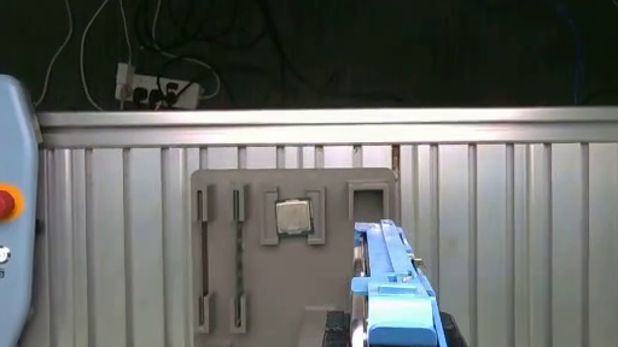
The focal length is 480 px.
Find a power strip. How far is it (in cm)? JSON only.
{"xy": [136, 88], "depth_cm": 128.7}
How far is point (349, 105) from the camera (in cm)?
133.3
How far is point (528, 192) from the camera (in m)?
0.500
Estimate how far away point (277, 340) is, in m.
0.487
